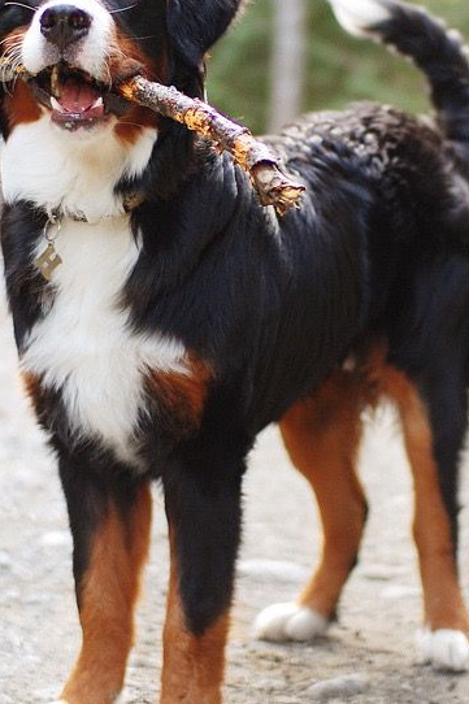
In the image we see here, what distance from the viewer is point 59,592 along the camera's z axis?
15.2 ft

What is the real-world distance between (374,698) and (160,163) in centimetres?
168

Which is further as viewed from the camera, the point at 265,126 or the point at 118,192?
the point at 265,126

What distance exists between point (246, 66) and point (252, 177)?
62.3 feet

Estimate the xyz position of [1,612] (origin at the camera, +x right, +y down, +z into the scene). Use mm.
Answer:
(-763, 851, 4397)

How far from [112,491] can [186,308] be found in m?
0.56

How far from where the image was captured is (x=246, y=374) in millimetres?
3370

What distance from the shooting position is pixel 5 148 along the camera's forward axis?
342cm

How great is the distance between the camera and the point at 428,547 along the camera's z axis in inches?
166

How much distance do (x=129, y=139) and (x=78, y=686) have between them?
4.65 ft

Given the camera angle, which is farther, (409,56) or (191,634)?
(409,56)

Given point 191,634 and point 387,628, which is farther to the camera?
point 387,628

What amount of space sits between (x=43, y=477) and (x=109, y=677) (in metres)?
2.84

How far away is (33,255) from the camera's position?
3.39m

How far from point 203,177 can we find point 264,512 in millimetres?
2832

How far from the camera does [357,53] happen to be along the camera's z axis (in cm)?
2125

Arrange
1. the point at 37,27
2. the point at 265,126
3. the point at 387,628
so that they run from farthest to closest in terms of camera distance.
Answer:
1. the point at 265,126
2. the point at 387,628
3. the point at 37,27

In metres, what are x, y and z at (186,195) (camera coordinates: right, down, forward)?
(-0.12, -0.40, 3.36)

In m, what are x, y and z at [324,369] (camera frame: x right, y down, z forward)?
(0.26, 0.05, 3.95)

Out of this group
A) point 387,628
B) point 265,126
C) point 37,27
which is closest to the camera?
point 37,27

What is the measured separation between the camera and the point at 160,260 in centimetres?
329

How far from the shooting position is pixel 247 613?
15.2ft

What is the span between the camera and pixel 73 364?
333 cm
